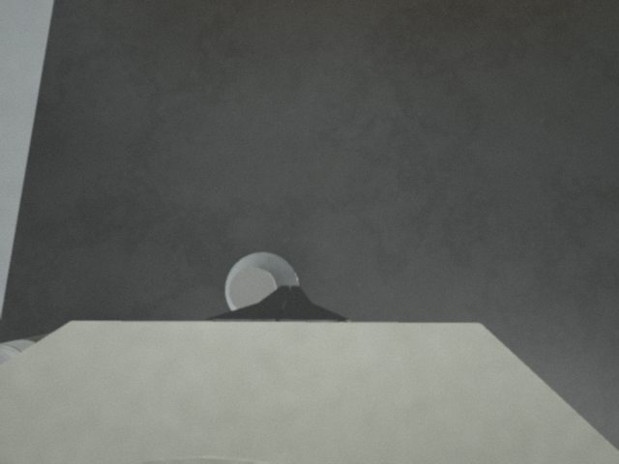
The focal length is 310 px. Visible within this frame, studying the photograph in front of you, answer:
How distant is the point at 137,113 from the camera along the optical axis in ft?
1.302

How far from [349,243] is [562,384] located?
29.4 centimetres

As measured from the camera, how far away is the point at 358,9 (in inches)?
16.94

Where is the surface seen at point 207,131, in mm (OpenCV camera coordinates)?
(-130, -128, 396)

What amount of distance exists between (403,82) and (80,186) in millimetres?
433

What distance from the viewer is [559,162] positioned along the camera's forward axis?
403 millimetres

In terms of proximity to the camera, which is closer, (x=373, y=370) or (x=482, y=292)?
(x=373, y=370)

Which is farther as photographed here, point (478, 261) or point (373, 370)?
point (478, 261)

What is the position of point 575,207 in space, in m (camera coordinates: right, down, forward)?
(0.339, -0.031, 0.394)

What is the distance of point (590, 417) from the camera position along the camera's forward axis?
0.354 m

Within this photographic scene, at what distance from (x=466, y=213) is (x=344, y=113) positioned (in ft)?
0.658

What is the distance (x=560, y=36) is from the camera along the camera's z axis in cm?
43.3

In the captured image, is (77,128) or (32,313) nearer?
(32,313)

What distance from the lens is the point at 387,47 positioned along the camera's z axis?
42.2cm

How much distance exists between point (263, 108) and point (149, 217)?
0.198 meters

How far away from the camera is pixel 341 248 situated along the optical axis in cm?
37.7

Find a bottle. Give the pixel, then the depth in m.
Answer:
[257, 279], 0.203 m

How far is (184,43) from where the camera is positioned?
0.414m
